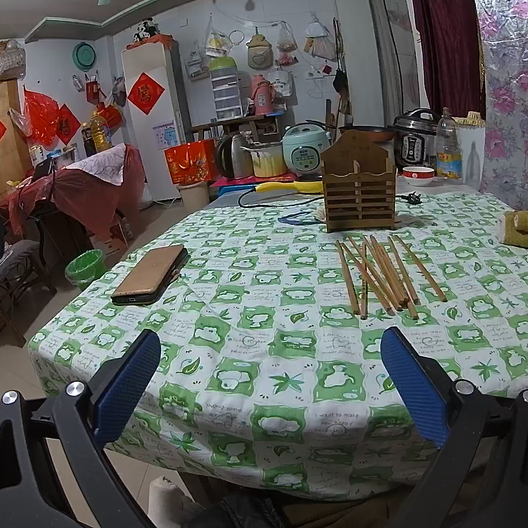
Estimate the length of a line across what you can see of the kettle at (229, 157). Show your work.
Actual span ≈ 16.1 cm
Edges: (215, 160), (249, 153)
Apparent span = sqrt((249 - 215)^2 + (160 - 153)^2) = 35 px
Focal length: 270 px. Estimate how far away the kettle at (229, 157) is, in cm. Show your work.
Depth = focal length * actual span / apparent span = 270 * 16.1 / 35 = 124.2 cm
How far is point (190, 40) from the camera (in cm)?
203.7
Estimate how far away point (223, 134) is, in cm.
226.8
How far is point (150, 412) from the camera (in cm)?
21.5
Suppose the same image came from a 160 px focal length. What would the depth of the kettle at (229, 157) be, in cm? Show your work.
Depth = focal length * actual span / apparent span = 160 * 16.1 / 35 = 73.6 cm
